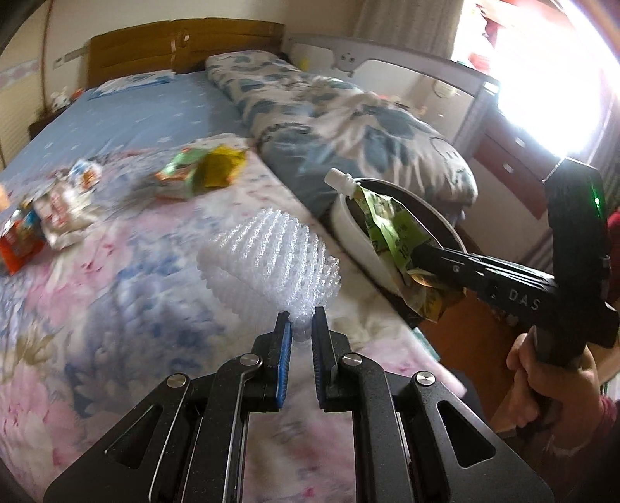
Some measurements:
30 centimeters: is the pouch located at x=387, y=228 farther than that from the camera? nope
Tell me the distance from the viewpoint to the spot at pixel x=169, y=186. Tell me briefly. Around 24.5 centimeters.
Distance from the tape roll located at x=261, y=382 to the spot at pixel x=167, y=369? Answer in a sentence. I can't see the tape roll here.
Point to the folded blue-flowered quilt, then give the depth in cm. x=348, y=128, 44.2 centimeters
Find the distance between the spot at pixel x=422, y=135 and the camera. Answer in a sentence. The camera is 49.3 centimeters from the spot at pixel x=422, y=135.
